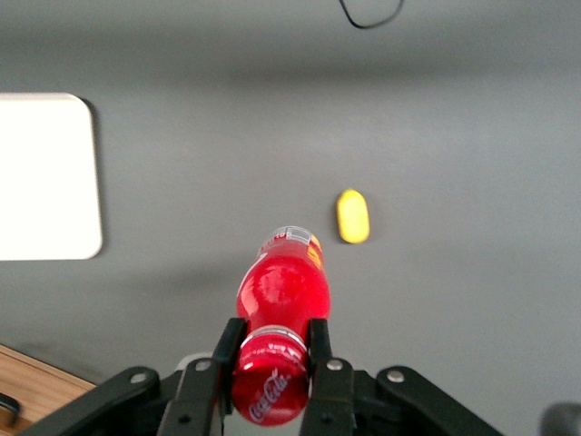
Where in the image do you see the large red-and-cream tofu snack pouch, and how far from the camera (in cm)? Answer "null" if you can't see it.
null
Along the viewing direction, how far away is point (564, 24)?
approximately 56.4 cm
Locate a red bottle with one point. Answer "null" if you can't see it.
(282, 286)
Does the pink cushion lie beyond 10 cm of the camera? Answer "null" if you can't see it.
null
